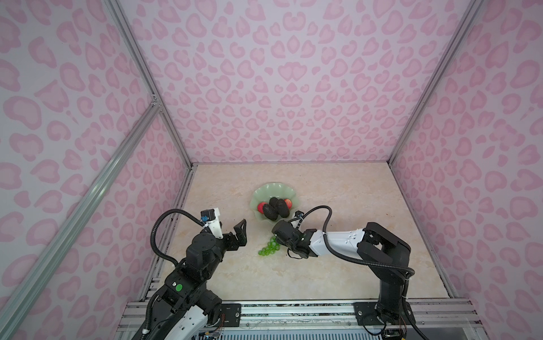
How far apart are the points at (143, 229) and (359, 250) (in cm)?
85.3
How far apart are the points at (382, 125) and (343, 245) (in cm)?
78.9
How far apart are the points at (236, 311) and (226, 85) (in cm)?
90.4
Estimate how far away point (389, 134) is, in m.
1.125
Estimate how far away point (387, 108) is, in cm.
101.5
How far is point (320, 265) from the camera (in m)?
0.860
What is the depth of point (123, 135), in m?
0.772
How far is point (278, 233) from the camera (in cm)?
71.4
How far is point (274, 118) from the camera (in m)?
1.052
